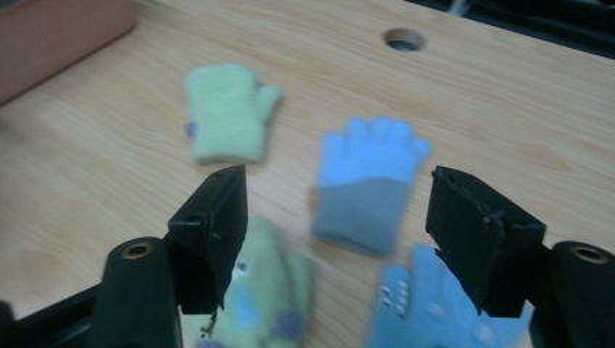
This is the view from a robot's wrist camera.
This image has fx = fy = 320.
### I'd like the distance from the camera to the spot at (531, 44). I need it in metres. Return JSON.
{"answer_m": 0.365}

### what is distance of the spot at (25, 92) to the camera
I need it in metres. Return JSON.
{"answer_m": 0.318}

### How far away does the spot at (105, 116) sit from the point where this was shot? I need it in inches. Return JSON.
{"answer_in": 11.7}

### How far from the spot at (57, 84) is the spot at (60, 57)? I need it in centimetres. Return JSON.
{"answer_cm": 2.9}

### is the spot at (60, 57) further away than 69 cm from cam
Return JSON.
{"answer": false}

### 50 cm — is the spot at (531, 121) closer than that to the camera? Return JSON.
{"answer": true}

